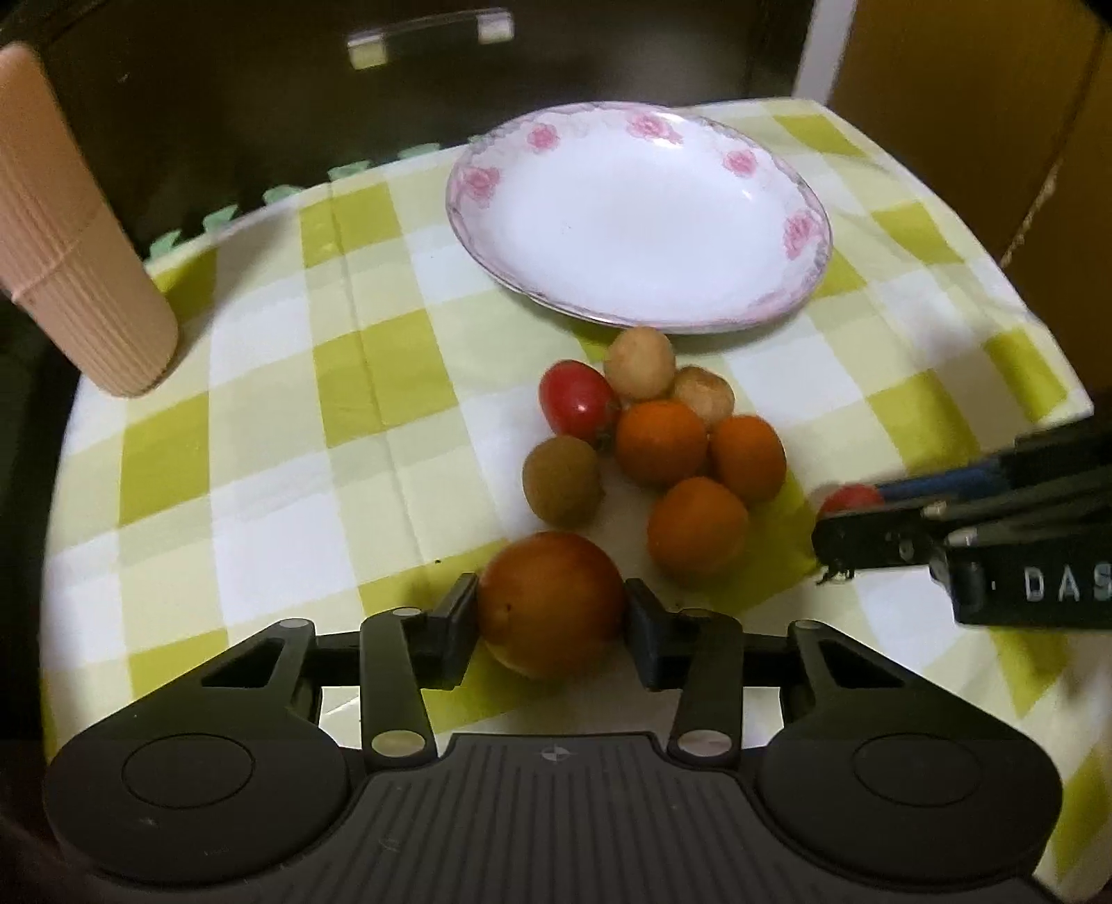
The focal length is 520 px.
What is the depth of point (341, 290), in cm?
23.1
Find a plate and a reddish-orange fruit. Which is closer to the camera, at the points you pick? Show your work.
Plate: at (619, 215), depth ≈ 24.5 cm
Reddish-orange fruit: at (661, 437), depth ≈ 16.9 cm
Compare the depths: 16.9 < 24.5
Answer: reddish-orange fruit
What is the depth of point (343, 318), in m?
0.223
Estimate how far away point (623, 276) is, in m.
0.227
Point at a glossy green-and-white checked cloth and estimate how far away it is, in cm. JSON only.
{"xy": [330, 450], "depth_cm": 19.3}
